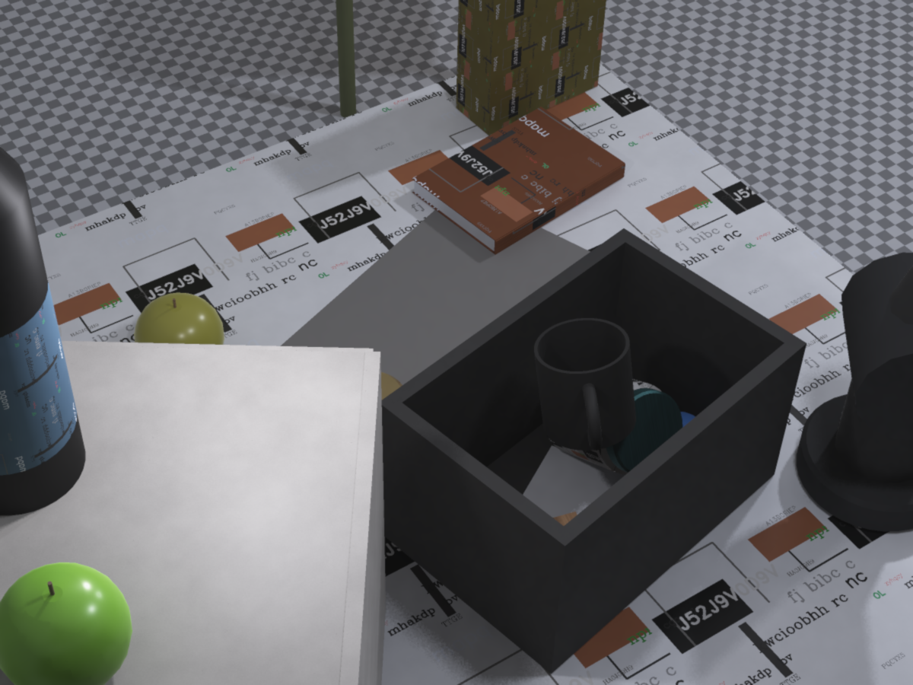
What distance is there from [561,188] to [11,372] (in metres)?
0.869

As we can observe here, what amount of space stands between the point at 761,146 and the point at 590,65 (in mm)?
1030

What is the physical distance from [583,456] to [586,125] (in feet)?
1.752

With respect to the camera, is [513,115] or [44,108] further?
[44,108]

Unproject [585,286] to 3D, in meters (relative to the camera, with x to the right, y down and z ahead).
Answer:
(0.113, -0.049, 1.424)

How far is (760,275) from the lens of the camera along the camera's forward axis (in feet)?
5.446

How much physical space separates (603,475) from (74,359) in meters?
0.523

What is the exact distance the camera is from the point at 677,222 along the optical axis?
1714 millimetres

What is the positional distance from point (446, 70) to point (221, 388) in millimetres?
1903

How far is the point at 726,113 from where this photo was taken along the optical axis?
2.868m

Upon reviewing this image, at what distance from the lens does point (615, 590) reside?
132.8cm

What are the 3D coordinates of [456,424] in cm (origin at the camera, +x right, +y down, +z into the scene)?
(0.0, 7.0, 138.4)

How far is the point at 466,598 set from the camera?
136.1cm

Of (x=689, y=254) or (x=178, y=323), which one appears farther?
(x=689, y=254)

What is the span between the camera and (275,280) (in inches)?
64.60

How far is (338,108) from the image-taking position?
2858 millimetres

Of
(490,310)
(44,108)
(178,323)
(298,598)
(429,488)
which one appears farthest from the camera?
(44,108)

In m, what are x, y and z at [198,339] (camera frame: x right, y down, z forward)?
(-0.237, -0.002, 1.495)

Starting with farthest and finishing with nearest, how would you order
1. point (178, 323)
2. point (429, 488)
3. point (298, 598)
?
point (178, 323) → point (429, 488) → point (298, 598)

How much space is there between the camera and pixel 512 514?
1.232 meters

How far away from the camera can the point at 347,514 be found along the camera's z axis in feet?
3.426

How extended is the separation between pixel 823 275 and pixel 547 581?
22.60 inches

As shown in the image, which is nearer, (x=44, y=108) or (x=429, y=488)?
(x=429, y=488)
